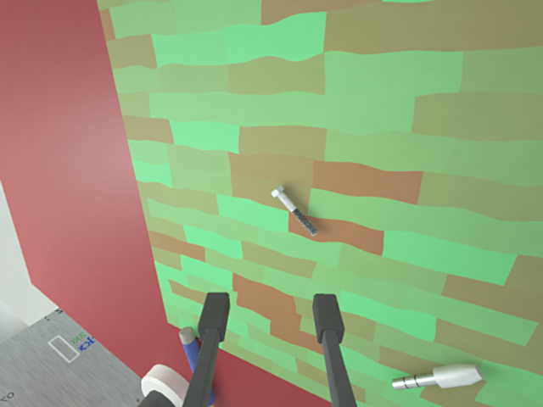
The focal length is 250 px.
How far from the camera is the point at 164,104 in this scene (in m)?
0.18

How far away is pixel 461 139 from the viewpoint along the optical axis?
0.11 m

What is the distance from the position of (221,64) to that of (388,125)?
9.9 cm

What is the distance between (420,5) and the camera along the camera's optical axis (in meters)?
0.10

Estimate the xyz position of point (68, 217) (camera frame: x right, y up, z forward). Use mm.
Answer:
(-241, -17, 302)

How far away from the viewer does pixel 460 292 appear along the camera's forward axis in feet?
0.44

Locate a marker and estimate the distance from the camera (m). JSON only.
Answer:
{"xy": [193, 353], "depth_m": 0.264}

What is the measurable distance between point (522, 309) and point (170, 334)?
309mm

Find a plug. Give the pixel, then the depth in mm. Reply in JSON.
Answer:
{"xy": [441, 377], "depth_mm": 147}

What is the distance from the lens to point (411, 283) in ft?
0.47

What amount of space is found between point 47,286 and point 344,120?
0.54 m

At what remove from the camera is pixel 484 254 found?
123mm

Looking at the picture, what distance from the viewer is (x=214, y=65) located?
0.490ft

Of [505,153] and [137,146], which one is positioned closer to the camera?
[505,153]

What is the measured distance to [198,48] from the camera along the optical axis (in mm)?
150

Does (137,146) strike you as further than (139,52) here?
Yes

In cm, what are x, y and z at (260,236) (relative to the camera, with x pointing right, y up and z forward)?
(-0.8, -2.4, 18.1)

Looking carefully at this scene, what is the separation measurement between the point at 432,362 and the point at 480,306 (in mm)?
51

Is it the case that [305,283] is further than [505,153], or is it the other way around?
[305,283]

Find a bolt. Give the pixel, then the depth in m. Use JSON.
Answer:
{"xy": [293, 209], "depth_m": 0.154}
